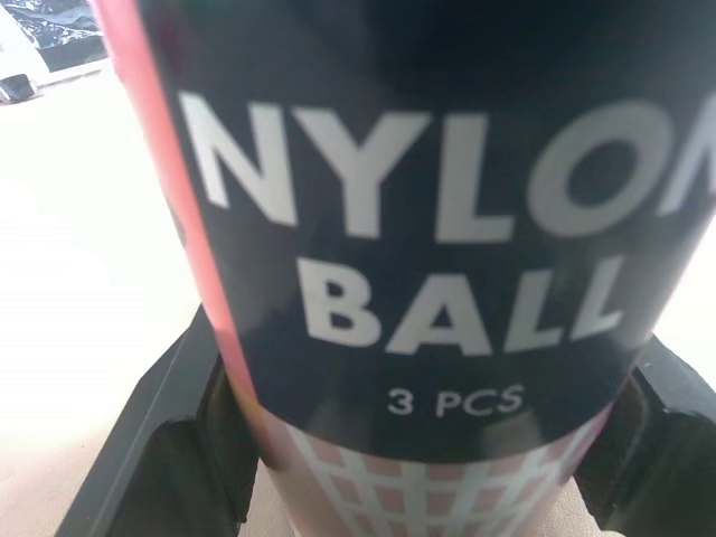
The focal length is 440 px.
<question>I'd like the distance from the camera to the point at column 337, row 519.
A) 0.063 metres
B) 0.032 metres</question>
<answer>A)</answer>
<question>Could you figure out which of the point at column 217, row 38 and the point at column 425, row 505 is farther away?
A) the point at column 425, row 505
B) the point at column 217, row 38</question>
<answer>A)</answer>
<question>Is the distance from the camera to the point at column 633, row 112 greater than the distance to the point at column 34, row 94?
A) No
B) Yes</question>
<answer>A)</answer>
